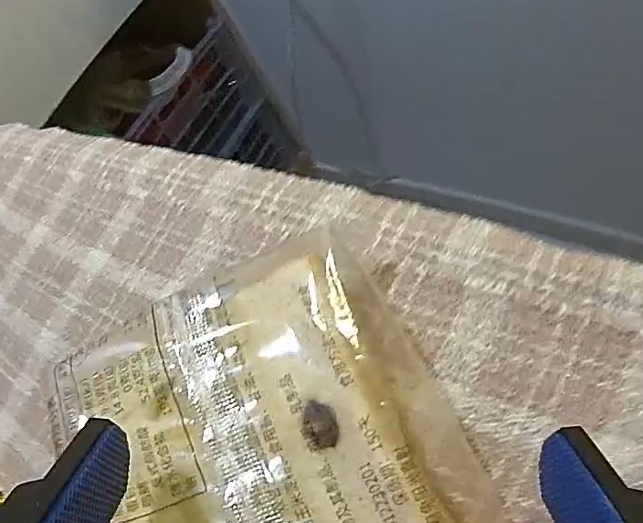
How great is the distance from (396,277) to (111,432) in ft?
0.300

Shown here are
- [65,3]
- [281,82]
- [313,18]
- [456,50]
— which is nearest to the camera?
[65,3]

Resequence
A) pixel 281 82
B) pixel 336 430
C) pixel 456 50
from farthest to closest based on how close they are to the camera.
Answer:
pixel 281 82 → pixel 456 50 → pixel 336 430

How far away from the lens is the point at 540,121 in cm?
66.0

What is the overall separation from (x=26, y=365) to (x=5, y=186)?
0.392ft

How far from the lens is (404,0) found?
1.963 ft

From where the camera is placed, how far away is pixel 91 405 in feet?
0.450

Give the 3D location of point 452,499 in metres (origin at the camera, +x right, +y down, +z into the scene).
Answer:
(0.032, 0.058, 0.127)

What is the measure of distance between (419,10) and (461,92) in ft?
0.442

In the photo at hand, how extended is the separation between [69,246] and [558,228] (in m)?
0.748

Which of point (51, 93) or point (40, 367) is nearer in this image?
point (40, 367)

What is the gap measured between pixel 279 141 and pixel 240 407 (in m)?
0.890

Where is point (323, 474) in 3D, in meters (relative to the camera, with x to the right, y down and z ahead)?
(0.000, 0.043, 0.109)

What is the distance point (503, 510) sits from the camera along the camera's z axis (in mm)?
121

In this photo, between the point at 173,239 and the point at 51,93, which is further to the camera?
the point at 51,93

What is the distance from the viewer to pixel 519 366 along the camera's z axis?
0.450 feet

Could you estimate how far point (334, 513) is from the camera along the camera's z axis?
0.104 m

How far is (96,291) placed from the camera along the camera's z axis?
0.677 ft

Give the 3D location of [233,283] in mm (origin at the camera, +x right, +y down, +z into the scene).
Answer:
(-21, 5, 136)

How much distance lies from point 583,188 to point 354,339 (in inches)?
28.01

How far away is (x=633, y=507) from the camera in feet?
0.250

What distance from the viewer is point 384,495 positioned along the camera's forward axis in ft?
0.338

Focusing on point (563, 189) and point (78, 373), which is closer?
point (78, 373)
